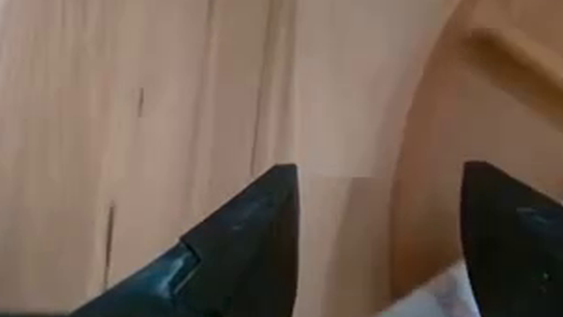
- Is point (x=508, y=2) or is point (x=217, y=245) the farther one from the camera?
- Point (x=508, y=2)
- Is point (x=556, y=256) or is point (x=360, y=153) the farther one from the camera?
- Point (x=360, y=153)
- Quick one: depth of point (x=99, y=230)?
- 14.5 cm
- Guess how far point (x=230, y=82) is from the lens.
- 14.8 cm
